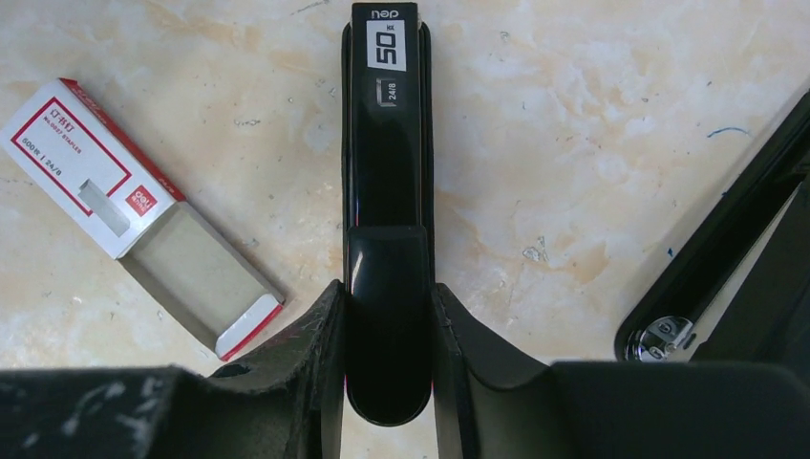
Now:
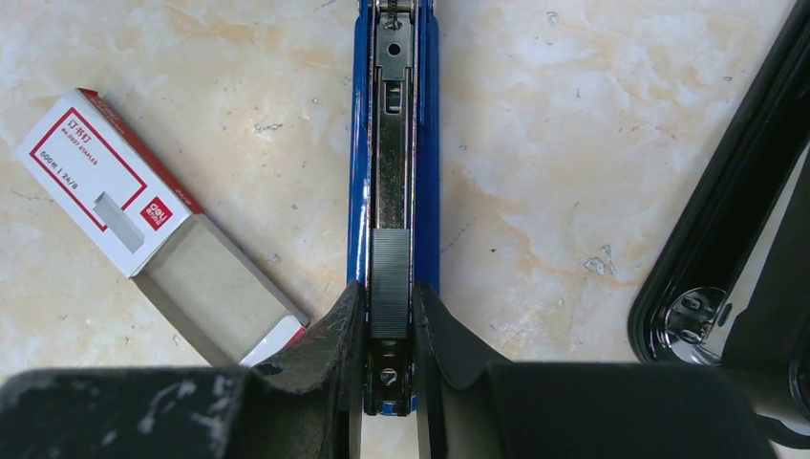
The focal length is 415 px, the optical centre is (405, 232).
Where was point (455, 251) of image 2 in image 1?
hidden
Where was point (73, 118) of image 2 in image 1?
[55, 107]
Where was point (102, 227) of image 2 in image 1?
[87, 211]
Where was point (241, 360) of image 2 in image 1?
[222, 333]
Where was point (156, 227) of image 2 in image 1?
[141, 213]
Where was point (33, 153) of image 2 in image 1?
[15, 139]
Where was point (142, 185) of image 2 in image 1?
[127, 174]
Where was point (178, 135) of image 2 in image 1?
[159, 126]
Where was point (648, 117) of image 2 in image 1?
[580, 129]
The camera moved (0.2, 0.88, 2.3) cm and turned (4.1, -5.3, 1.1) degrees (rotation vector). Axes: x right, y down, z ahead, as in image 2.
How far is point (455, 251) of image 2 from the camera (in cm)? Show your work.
Same point in image 1: hidden, so can't triangulate
Depth ≈ 16.2 cm
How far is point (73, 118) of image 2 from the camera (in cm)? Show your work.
Same point in image 1: (55, 107)
Lens distortion: small
Without the rotation = (55, 107) rotated by (-4.1, 5.3, -1.1) degrees = (119, 152)
Disparity in x = 119 − 73 = 46 px
Pixels from centre = 119 − 405 = -286 px
Depth = (focal length × move right − pixels from centre × move ahead) ÷ disparity = (415 × 0.2 − (-286) × 2.3) ÷ 46 = (83 − (-657.8)) ÷ 46 = 740.8 ÷ 46 = 16.1 cm
